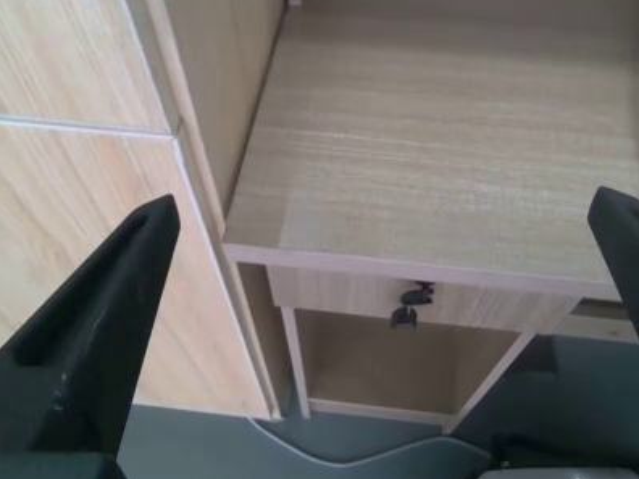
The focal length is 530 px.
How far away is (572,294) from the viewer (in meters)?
0.42

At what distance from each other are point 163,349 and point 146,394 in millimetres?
260

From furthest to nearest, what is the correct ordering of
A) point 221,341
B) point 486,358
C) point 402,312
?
point 486,358
point 221,341
point 402,312

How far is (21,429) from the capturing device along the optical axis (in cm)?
7.2

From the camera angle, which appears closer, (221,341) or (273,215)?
(273,215)

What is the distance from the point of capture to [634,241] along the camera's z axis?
0.360 ft

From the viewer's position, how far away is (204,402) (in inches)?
35.17

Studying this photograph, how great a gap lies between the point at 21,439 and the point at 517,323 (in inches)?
19.89

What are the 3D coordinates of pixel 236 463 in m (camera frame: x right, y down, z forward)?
(-0.151, 0.408, 0.979)

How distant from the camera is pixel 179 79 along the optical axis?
0.32m

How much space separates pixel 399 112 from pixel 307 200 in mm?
135

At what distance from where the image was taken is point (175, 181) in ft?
1.25

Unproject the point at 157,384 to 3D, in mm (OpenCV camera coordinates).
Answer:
(-254, 228, 847)

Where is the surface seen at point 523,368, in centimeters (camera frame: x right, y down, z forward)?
(40.6, 25.8, 105.8)

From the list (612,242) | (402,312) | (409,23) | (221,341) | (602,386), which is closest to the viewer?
(612,242)

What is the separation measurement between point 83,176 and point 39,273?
20.5 cm

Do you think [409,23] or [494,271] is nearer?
[494,271]

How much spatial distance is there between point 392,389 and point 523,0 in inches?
25.15

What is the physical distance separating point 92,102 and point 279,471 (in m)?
0.82

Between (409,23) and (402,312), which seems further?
(409,23)

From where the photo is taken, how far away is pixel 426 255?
41.9cm

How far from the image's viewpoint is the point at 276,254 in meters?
0.43

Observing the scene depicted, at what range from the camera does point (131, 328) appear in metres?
0.10
